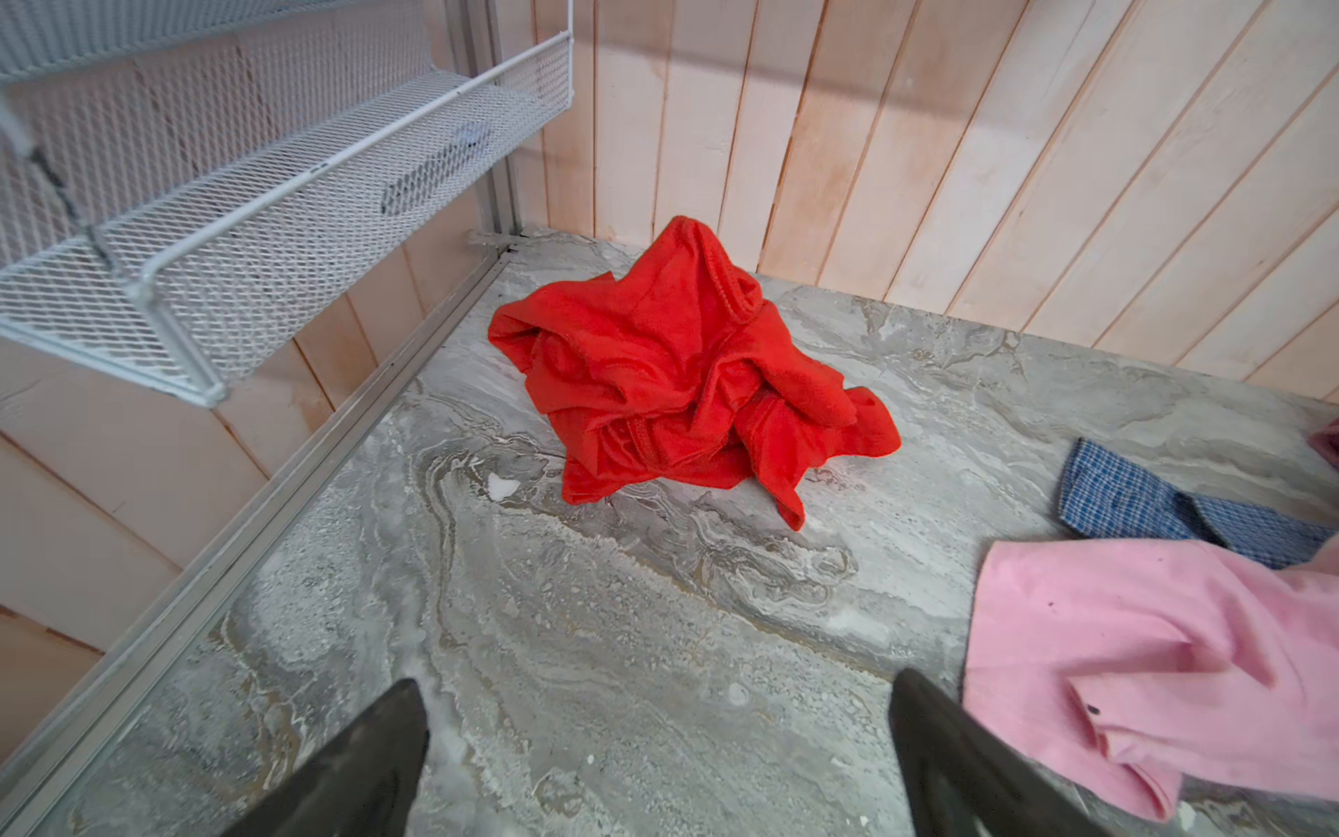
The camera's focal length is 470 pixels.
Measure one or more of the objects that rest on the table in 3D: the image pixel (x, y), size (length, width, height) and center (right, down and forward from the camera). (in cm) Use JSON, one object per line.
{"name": "red cloth", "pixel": [679, 367], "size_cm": [29.0, 10.6, 12.8], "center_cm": [0.2, -1.9, 28.0]}

